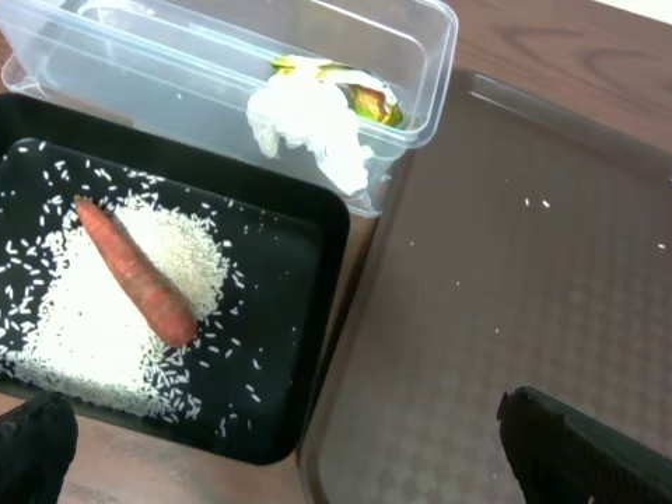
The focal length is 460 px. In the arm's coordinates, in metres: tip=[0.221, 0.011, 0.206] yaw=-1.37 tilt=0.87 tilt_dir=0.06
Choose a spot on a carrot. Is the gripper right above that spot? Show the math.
Carrot: at (161, 303)
Spot straight below the gripper: (224, 435)
Offset right in the image ≈ -0.046 m
Offset up in the image ≈ 0.077 m
Image right, in the arm's axes = (cos(yaw), sin(yaw)) = (cos(-1.37), sin(-1.37)) = (0.199, -0.980)
Image up, in the arm's axes = (-sin(yaw), cos(yaw)) = (0.980, 0.199)
Move = offset right × image right + offset up × image up = -0.046 × (0.199, -0.980) + 0.077 × (0.980, 0.199) = (0.066, 0.060) m
New position = tip + move = (0.221, 0.011) + (0.066, 0.060) = (0.287, 0.071) m
Length of the move = √(0.066² + 0.060²) = 0.089 m
Lined up (within 0.02 m)? 0.089 ≥ 0.02, so no
